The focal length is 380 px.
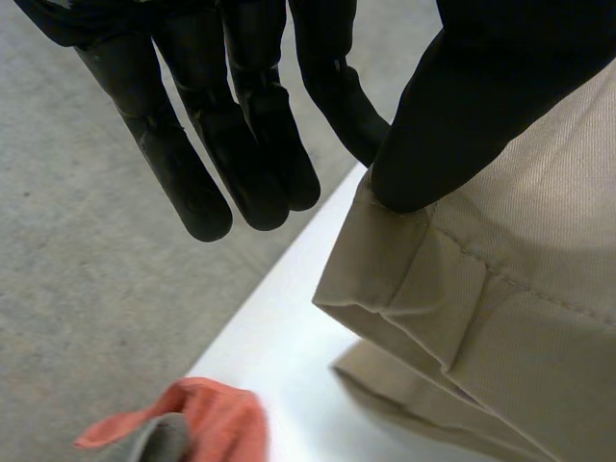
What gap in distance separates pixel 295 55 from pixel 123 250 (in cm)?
43.6

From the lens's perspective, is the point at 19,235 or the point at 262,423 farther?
the point at 19,235

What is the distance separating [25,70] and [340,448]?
1.871 feet

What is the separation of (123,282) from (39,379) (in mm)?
151

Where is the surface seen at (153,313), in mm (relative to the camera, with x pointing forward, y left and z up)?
(538, 222, -113)

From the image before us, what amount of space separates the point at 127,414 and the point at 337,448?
1.112 feet

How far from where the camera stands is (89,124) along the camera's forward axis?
20.17 inches

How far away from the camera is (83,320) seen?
1.630 feet

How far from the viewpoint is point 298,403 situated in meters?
0.31

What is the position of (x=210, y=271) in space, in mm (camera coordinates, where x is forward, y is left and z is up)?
(579, 151, -58)

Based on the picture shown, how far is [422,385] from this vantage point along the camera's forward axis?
0.770ft

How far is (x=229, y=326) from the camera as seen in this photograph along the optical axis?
57.0 centimetres

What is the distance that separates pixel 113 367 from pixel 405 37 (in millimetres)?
813

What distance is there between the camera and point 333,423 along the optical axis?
265 mm

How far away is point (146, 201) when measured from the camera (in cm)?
54.1

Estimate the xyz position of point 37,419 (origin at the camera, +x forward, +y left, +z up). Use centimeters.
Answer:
(46.8, 34.0, -23.1)

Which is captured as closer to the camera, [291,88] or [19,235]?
[19,235]

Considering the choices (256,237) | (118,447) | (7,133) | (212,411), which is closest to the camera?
(118,447)

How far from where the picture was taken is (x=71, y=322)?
0.49 metres

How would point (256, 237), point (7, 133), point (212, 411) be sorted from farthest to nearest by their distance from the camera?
point (256, 237) → point (7, 133) → point (212, 411)

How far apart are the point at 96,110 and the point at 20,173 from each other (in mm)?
127

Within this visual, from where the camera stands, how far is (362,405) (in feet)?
0.85

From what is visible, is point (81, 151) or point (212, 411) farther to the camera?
point (81, 151)
